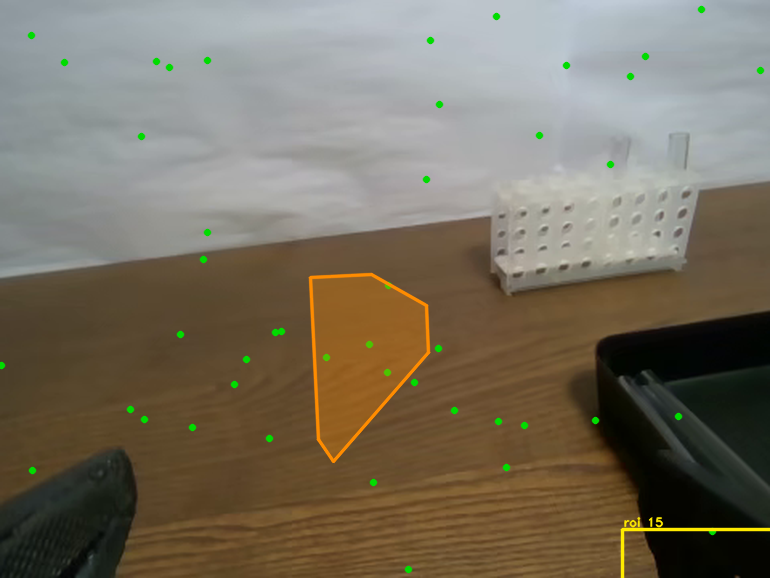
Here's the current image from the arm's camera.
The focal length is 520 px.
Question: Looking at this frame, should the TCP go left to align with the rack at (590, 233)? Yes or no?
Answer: no

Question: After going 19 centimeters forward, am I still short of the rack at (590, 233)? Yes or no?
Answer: yes

